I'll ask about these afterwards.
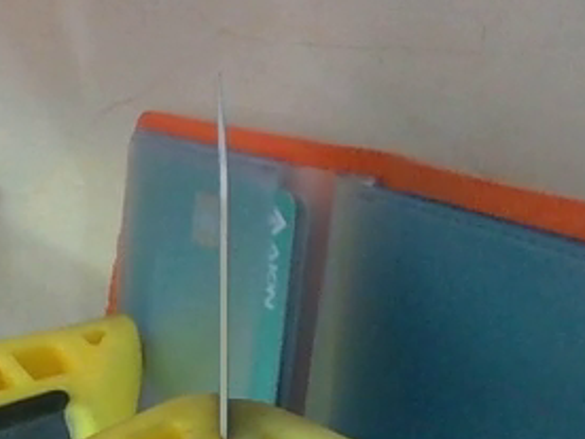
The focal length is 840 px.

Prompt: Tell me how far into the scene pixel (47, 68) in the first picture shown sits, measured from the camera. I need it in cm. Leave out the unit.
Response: 23.0

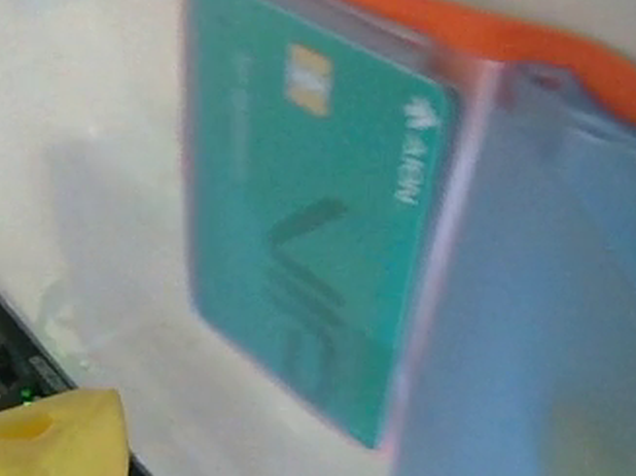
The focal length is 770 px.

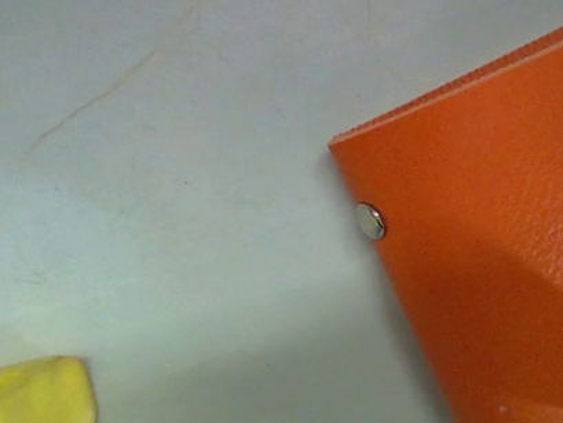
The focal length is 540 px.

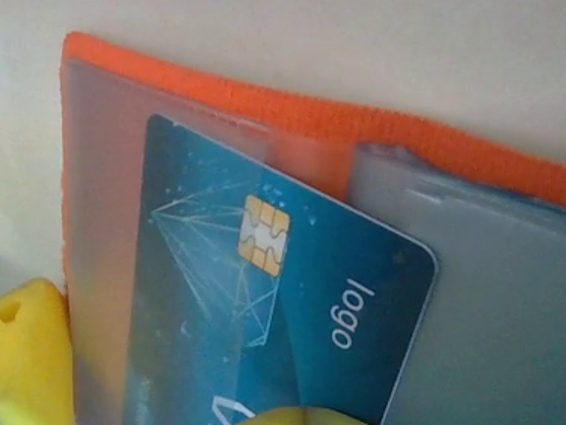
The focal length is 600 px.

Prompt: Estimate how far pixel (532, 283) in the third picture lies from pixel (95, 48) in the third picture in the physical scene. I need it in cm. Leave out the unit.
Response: 7.9

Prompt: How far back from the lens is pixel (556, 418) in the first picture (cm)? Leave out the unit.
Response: 11.5

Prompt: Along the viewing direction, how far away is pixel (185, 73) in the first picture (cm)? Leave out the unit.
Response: 18.4

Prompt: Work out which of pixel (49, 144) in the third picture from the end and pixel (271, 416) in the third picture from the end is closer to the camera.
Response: pixel (271, 416) in the third picture from the end

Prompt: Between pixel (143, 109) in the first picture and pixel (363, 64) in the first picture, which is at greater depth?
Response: pixel (143, 109) in the first picture

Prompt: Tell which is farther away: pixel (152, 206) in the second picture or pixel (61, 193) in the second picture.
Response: pixel (61, 193) in the second picture

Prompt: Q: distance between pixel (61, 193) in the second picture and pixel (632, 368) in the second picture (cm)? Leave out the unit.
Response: 23.6

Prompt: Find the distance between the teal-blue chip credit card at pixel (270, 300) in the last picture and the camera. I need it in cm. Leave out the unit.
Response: 9.6

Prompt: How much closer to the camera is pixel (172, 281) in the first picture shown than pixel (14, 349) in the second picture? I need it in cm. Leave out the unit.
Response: 26.2

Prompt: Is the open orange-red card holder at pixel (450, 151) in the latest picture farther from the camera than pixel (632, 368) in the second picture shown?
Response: No.

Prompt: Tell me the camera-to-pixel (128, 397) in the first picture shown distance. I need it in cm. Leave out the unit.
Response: 17.0

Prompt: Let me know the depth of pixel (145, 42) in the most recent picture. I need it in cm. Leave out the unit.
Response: 10.8

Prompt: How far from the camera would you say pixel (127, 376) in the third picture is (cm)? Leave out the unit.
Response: 9.9

